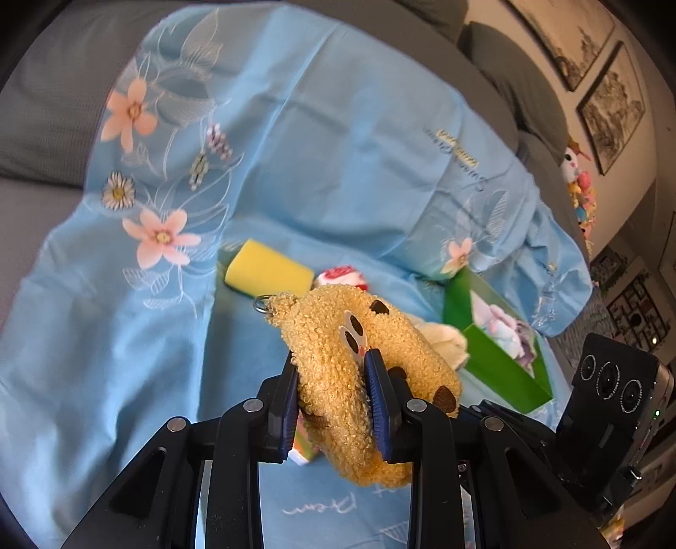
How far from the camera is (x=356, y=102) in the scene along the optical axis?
285mm

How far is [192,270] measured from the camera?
0.868 ft

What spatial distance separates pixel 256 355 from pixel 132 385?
122mm

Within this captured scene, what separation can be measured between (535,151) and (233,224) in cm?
84.6

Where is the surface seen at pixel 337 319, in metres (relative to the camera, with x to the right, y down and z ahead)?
(0.001, 0.014, 0.121)

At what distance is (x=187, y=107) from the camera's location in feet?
0.745

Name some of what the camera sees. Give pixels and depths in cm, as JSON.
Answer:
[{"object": "sock", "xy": [342, 276], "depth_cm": 32.9}, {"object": "sheet", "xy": [338, 148], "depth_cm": 31.6}, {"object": "green box", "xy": [499, 355], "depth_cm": 33.1}, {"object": "plush", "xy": [359, 359], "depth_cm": 11.1}, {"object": "sponge", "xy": [268, 270], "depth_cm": 27.7}]

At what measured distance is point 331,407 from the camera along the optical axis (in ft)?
0.285

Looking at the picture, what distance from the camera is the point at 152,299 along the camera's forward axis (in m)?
0.219

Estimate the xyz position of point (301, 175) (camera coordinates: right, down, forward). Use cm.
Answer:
(-4.6, -15.3, 32.7)

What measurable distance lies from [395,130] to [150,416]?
431 mm

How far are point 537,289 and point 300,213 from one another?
708 millimetres

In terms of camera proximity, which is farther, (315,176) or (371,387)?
(315,176)

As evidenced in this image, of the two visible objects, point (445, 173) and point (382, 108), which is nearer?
point (382, 108)

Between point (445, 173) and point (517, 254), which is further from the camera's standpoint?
point (517, 254)

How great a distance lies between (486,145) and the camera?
37.0cm

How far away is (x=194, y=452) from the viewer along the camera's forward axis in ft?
0.198

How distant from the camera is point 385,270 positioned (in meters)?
0.439
